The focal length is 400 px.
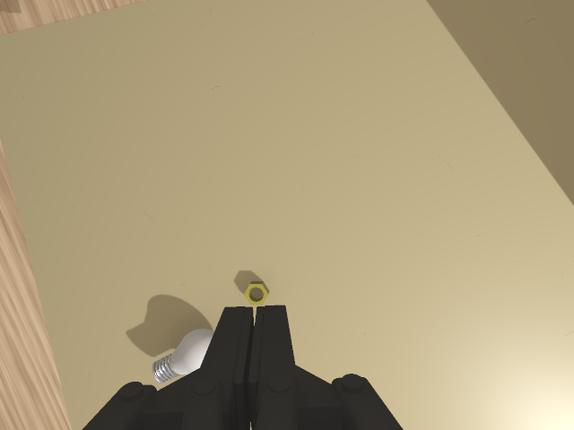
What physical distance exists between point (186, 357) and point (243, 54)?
0.585 feet

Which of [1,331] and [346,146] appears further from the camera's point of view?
[1,331]

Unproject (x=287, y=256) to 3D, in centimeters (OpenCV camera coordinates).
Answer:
(0.0, 2.5, 24.5)

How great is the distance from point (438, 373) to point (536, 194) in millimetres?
120

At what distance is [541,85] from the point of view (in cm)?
22.4

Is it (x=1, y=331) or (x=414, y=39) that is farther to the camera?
(x=1, y=331)

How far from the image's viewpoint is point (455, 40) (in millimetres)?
226

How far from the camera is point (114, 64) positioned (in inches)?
9.51

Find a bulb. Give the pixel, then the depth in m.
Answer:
(183, 356), 0.231 m

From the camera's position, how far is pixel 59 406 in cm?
26.8

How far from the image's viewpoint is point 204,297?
25.2cm

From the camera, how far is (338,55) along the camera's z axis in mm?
231

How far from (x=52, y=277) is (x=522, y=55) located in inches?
12.24

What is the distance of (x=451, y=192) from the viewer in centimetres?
23.4

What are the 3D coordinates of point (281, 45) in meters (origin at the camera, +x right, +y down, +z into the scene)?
(-0.003, -0.098, 0.233)

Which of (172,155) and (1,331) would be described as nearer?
(172,155)

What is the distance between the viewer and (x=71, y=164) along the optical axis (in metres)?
0.25

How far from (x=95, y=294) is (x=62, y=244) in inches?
1.50

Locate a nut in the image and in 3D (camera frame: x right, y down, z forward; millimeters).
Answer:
[253, 299], at (-20, 51, 245)
